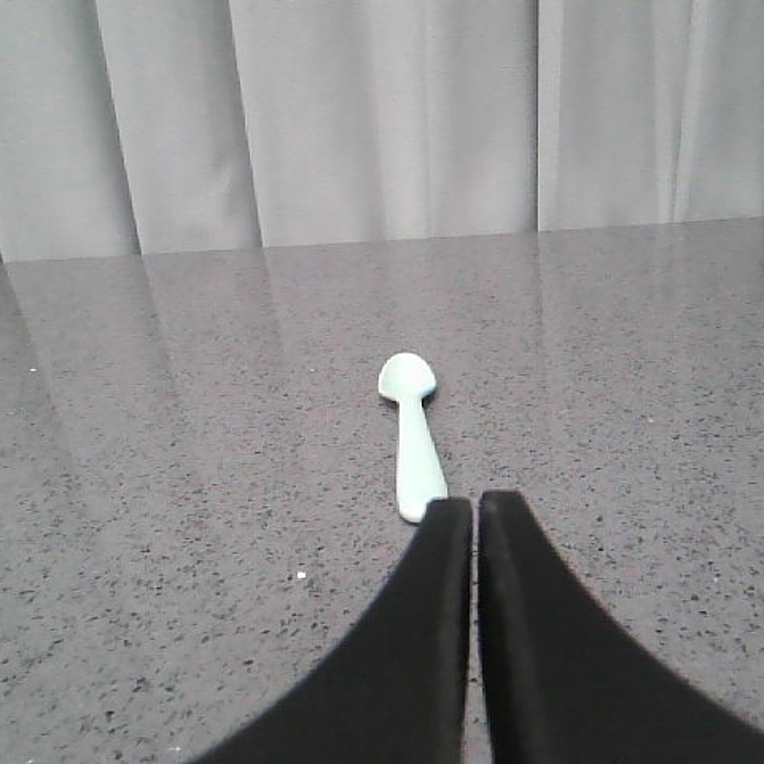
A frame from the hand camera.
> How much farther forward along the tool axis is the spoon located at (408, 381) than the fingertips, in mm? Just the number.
299
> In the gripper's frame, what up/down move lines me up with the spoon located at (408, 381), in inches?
4.1 down
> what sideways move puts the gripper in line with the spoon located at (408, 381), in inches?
1.1 left
